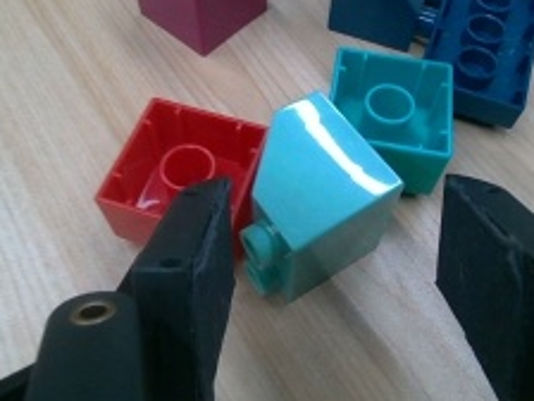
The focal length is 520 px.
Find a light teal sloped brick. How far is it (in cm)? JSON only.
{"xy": [315, 194], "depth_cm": 10.8}
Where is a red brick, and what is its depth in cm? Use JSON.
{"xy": [175, 165], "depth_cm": 12.5}
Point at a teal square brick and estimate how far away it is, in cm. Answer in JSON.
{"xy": [392, 113], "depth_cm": 14.0}
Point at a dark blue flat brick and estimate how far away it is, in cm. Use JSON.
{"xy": [487, 36], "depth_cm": 16.8}
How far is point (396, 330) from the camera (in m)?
0.126
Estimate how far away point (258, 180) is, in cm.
11.0
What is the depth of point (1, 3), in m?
0.179
